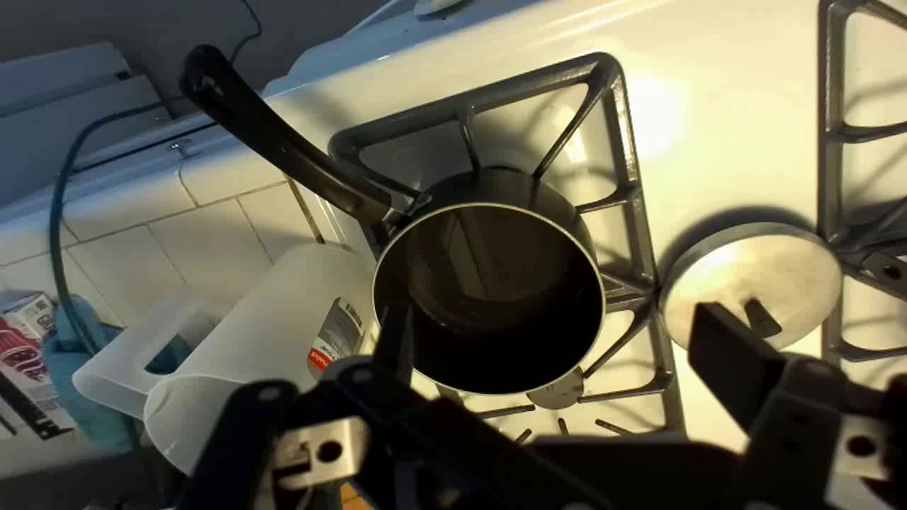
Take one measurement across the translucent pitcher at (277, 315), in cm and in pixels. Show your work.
True size ≈ 22.7 cm
Opposite edges: (134, 416), (361, 257)
Size in the image = sqrt((361 - 134)^2 + (416 - 257)^2) = 277 px
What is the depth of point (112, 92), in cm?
121.9
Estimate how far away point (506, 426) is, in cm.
63.1
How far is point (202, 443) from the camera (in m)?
0.41
